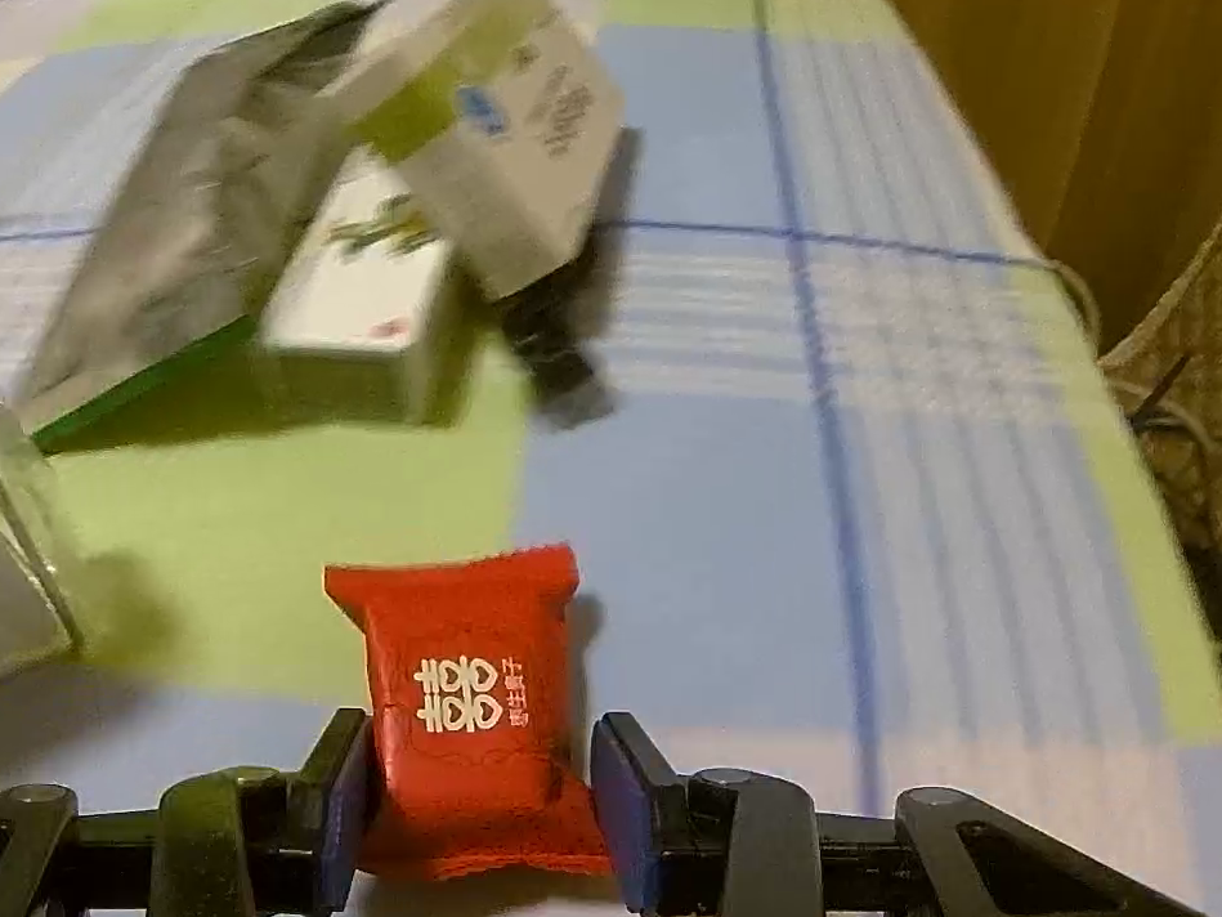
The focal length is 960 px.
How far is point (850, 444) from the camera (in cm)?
22.4
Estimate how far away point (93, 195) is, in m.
0.330
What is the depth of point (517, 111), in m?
0.243
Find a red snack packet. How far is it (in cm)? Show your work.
Position in the image: (468, 645)
Endpoints: (449, 564), (483, 870)
Size in pixels = √((483 − 449)² + (870 − 564)²) = 308 px
Real size ≈ 4.7 cm
Depth = focal length × real size / size in pixels = 960 × 4.7 / 308 = 14.6 cm
